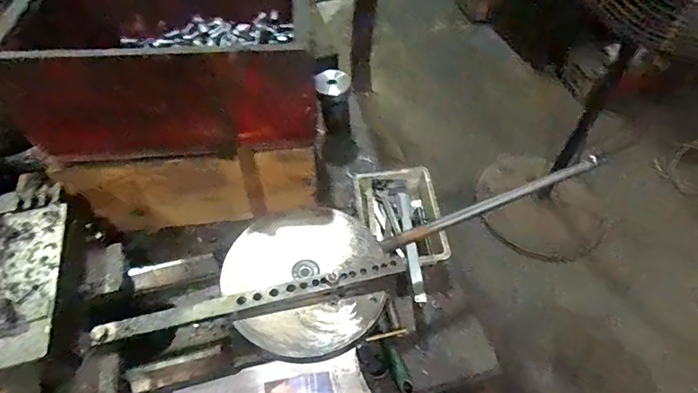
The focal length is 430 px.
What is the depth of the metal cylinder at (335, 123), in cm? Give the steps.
Edges: (331, 69), (340, 166)
True size ~ 18.0 cm
Size in the image = sqrt((340 - 331)**2 + (166 - 69)**2) = 97 px
Distance from the camera = focal length * true size / size in the image = 430 * 18.0 / 97 = 79.8 cm
